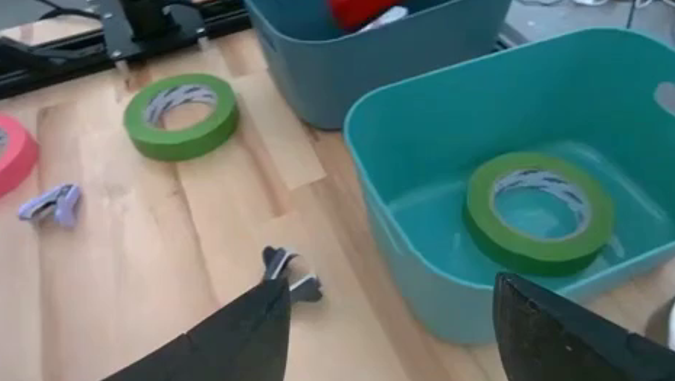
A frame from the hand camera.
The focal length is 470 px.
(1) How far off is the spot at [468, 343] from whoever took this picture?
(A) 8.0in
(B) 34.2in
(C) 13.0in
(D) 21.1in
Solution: (C)
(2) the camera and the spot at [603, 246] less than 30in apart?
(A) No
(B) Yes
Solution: (B)
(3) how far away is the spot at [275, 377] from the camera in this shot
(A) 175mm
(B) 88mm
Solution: (B)
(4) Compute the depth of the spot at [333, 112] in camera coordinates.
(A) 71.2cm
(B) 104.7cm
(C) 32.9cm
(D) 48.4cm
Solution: (D)
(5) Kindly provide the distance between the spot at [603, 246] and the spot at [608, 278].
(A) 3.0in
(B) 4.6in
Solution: (A)
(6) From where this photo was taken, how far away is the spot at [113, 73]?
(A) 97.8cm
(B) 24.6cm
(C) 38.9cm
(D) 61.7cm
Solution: (D)
